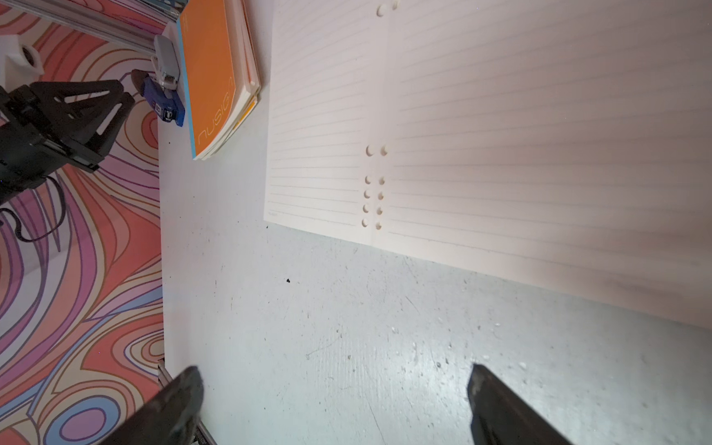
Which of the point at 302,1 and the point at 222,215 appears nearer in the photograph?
the point at 302,1

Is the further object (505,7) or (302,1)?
(302,1)

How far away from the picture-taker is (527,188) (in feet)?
0.448

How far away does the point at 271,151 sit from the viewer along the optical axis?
28.8 centimetres

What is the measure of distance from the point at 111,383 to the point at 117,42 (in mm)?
730

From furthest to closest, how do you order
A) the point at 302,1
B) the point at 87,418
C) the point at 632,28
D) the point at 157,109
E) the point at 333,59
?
1. the point at 87,418
2. the point at 157,109
3. the point at 302,1
4. the point at 333,59
5. the point at 632,28

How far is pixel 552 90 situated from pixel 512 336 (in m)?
0.110

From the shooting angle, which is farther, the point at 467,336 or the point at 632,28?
the point at 467,336

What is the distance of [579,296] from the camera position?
0.125 meters

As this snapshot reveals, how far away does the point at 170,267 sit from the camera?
56.0 cm

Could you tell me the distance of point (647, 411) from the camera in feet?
0.372

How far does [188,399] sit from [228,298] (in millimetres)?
313

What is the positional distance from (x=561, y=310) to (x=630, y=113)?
0.260 ft

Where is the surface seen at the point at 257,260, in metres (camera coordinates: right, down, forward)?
(-0.116, 0.042, 0.312)

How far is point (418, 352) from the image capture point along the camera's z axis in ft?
0.581

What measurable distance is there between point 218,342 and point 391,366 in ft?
1.033

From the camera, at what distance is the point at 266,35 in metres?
0.293

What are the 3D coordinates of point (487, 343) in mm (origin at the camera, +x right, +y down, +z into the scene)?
(69, 60, 150)

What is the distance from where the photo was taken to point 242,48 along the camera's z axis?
29.0 centimetres

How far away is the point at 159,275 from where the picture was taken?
65.4 cm

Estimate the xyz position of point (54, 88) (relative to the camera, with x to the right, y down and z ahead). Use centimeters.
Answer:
(-33.6, -13.9, 28.3)

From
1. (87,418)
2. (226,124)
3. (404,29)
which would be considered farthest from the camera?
(87,418)

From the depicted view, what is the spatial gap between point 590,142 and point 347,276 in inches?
6.21
